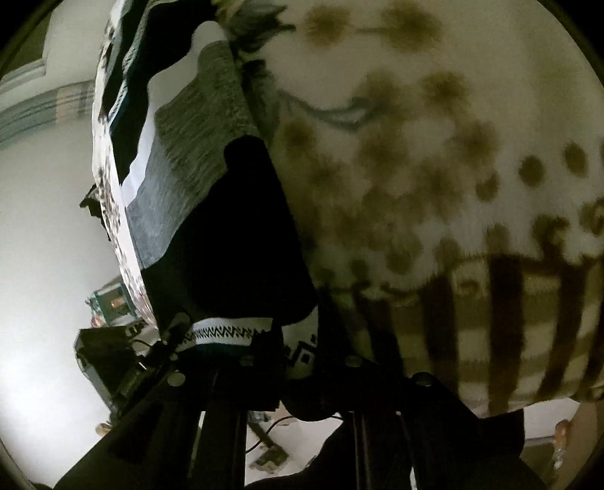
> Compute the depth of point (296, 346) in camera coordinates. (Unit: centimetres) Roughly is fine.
11
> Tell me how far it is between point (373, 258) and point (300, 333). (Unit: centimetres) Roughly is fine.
5
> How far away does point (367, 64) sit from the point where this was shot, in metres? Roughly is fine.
0.07
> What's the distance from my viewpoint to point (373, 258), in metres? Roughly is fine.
0.10
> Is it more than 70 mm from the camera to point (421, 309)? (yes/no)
Yes
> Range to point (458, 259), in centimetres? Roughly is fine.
8
